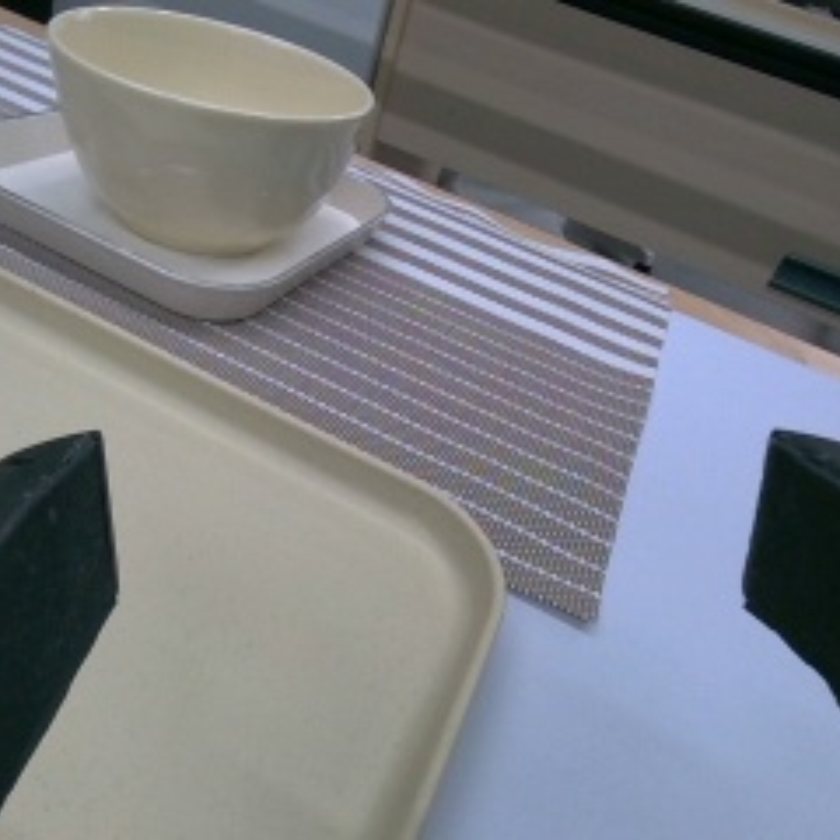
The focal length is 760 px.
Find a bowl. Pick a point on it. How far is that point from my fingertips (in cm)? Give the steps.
Where the fingertips would meet: at (426, 463), depth ≈ 11.2 cm
Bowl: at (215, 113), depth ≈ 24.2 cm
Forward = object depth − fingertip depth = 24.2 − 11.2 = 13.0 cm
Right of the fingertips ≈ -5.7 cm
Down from the fingertips ≈ -10.4 cm
Straight-line distance = √(forward² + right² + down²) = √(13.0² + (-5.7)² + (-10.4)²) = 17.6 cm
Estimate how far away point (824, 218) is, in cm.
122.1
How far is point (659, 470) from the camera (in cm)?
26.6
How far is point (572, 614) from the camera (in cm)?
20.0
